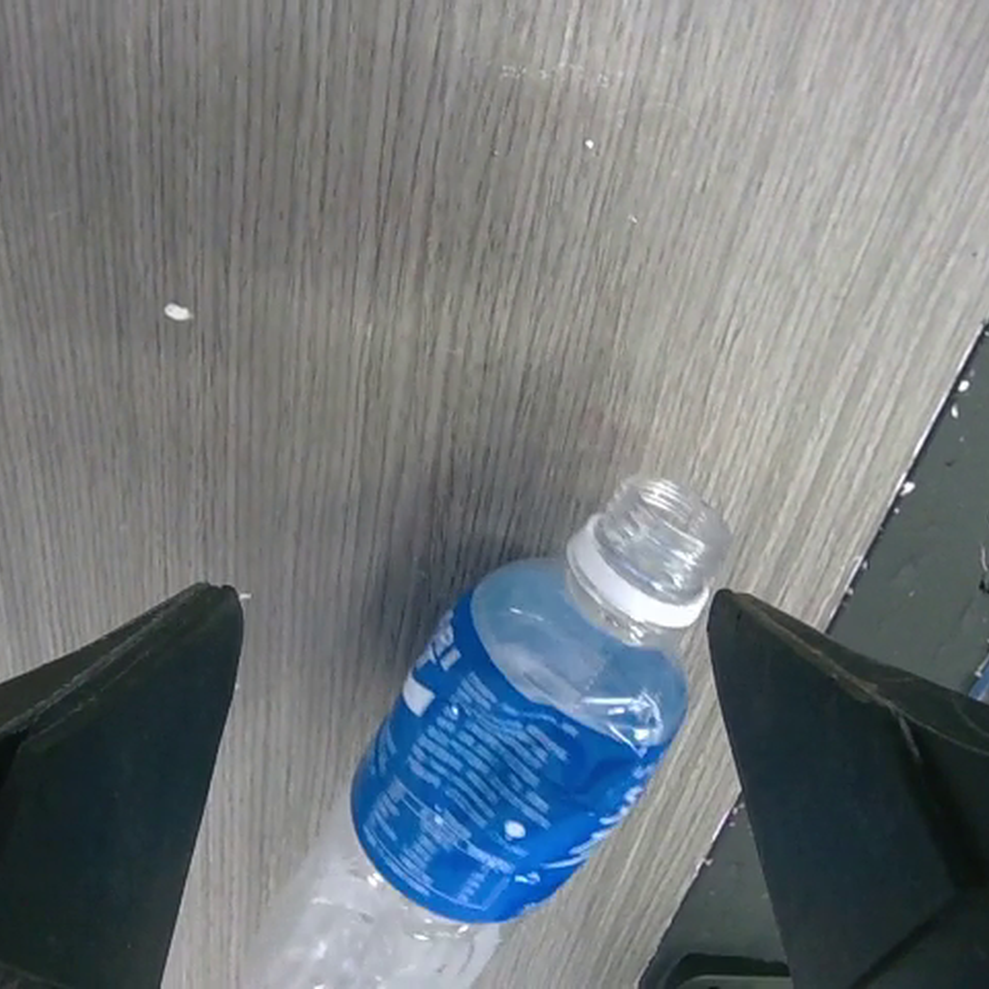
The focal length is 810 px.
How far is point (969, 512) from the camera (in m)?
0.227
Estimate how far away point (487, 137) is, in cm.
16.5
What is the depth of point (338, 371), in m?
0.190
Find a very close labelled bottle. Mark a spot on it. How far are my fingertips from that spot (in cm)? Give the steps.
Where the fingertips would meet: at (474, 598), depth ≈ 14.9 cm
Very close labelled bottle: at (524, 736), depth ≈ 17.4 cm
Forward = object depth − fingertip depth = 17.4 − 14.9 = 2.5 cm
Right of the fingertips ≈ 1.0 cm
Down from the fingertips ≈ 3.3 cm
Straight-line distance = √(forward² + right² + down²) = √(2.5² + 1.0² + 3.3²) = 4.3 cm
